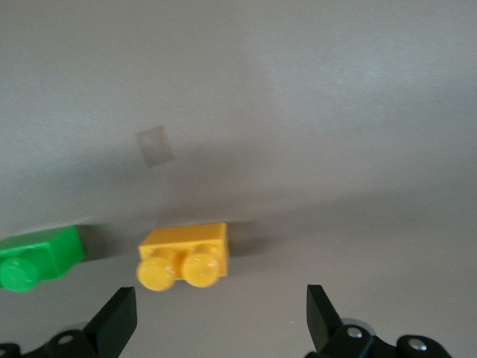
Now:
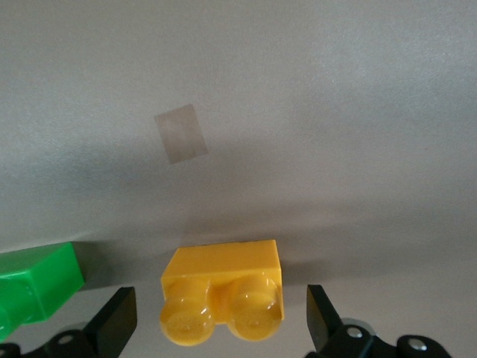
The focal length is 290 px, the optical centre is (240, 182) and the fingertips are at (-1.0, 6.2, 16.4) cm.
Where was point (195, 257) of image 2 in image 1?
[165, 234]
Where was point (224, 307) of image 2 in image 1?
[183, 267]
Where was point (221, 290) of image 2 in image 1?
[181, 255]
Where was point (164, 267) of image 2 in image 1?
[142, 241]
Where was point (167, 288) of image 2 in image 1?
[143, 254]
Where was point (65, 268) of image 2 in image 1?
[72, 243]
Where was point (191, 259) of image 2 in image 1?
[161, 235]
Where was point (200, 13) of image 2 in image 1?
[167, 61]
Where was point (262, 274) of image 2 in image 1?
[208, 243]
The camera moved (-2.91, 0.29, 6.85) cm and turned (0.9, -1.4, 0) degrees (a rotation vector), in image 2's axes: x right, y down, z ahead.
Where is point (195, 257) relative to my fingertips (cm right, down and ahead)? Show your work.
Match in image 1: (165, 234)
Lens distortion: small
Corrected for the turn = (165, 234) rotated by (-0.9, 1.4, 0) degrees = (172, 238)
Parallax in x = 172 - 195 = -23 px
Pixels from centre = 172 - 240 = -68 px
Depth = (focal length * move right - pixels from centre * move ahead) / parallax = (290 * (-2.91) - (-68) * 6.85) / (-23) = (-843.9 - (-465.8)) / (-23) = -378.1 / (-23) = 16.4 cm
Right of the camera = (x - centre x) * depth / focal length = (195 - 240) * 16.4 / 290 = -2.5 cm
Down from the camera = (y - centre y) * depth / focal length = (257 - 182) * 16.4 / 290 = 4.2 cm
From the fingertips = (right, down, depth) - fingertips = (-2.5, 4.2, 16.4) - (-1.0, 6.2, 16.4) = (-1.5, -2.0, 0.0) cm
Is that point where the fingertips would close? no
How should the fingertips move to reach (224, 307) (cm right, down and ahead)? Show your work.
Match in image 1: (183, 267)
Lens distortion: small
Corrected for the turn = (183, 267) rotated by (-0.9, 1.4, 0) degrees = (190, 272)
Parallax in y = 272 - 307 = -35 px
Pixels from centre = 272 - 182 = 90 px
Depth = (focal length * move down - pixels from centre * move ahead) / parallax = (290 * 0.29 - 90 * 6.85) / (-35) = (84.1 - 616.5) / (-35) = -532.4 / (-35) = 15.2 cm
Right of the camera = (x - centre x) * depth / focal length = (224 - 240) * 15.2 / 290 = -0.8 cm
Down from the camera = (y - centre y) * depth / focal length = (307 - 182) * 15.2 / 290 = 6.6 cm
From the fingertips = (right, down, depth) - fingertips = (-0.8, 6.6, 15.2) - (-1.0, 6.2, 16.4) = (0.2, 0.4, -1.2) cm
Is that point where the fingertips would close? yes
